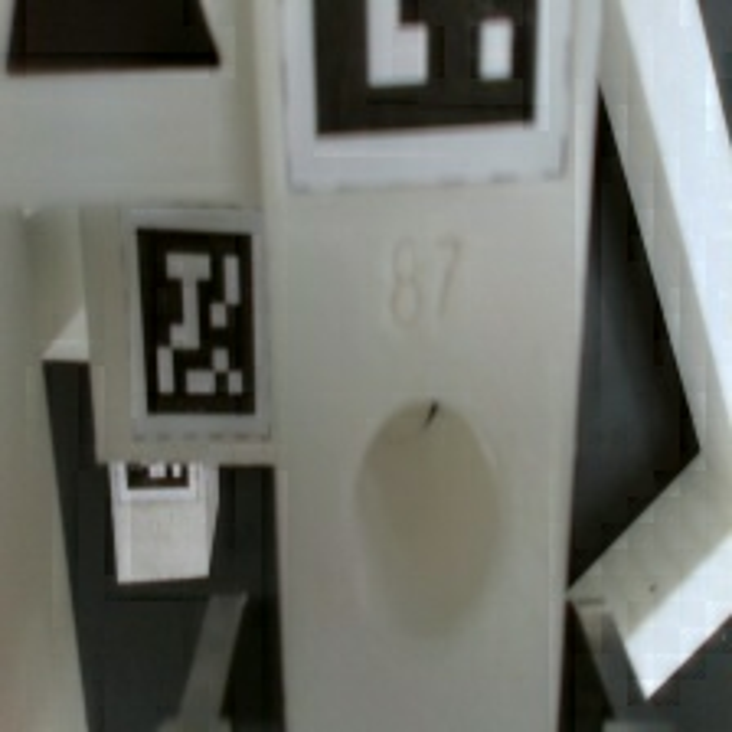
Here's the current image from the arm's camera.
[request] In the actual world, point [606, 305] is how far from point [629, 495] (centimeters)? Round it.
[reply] The Euclidean distance from point [606, 305] to point [629, 495] measures 5 cm.
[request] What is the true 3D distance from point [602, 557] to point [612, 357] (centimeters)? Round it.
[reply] The distance from point [602, 557] to point [612, 357] is 5 cm.
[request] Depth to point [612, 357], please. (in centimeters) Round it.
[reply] Point [612, 357] lies at roughly 21 cm from the camera.
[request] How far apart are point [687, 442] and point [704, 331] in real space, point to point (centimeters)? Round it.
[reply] Taking depth into account, point [687, 442] and point [704, 331] are 5 cm apart.
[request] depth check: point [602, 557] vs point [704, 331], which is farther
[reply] Between point [602, 557] and point [704, 331], the greater distance from the camera belongs to point [602, 557].
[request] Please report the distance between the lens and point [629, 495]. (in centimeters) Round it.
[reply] Along the camera's viewing axis, point [629, 495] is 22 cm out.
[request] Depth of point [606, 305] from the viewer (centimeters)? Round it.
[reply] The range from the camera to point [606, 305] is 21 cm.
